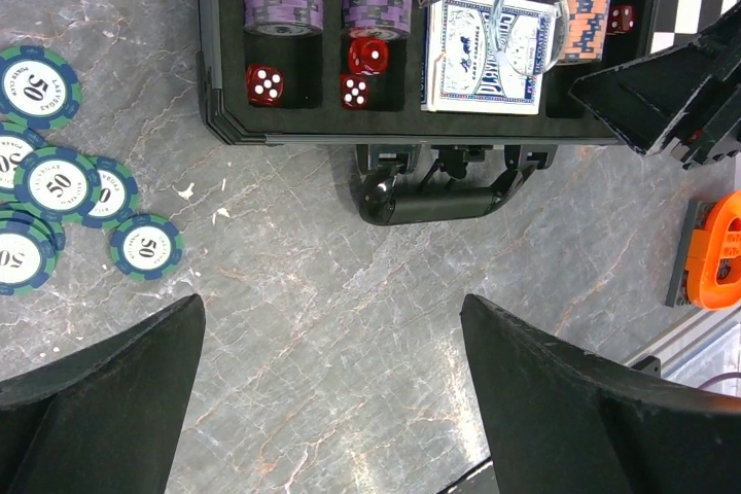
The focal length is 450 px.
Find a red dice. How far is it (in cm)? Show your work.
Position in the image: (262, 76)
Opposite edges: (265, 66), (265, 105)
Span in pixels = 105 - 66 = 39 px
Real span ≈ 1.9 cm
Depth = focal length × real span / span in pixels = 450 × 1.9 / 39 = 21.9 cm
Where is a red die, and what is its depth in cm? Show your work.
Position in the image: (368, 50)
Opposite edges: (348, 56), (388, 56)
Span in pixels = 388 - 348 = 40 px
Real span ≈ 2.3 cm
Depth = focal length × real span / span in pixels = 450 × 2.3 / 40 = 25.9 cm
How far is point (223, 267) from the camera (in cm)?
28.9
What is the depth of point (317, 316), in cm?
32.7
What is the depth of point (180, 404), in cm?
12.4
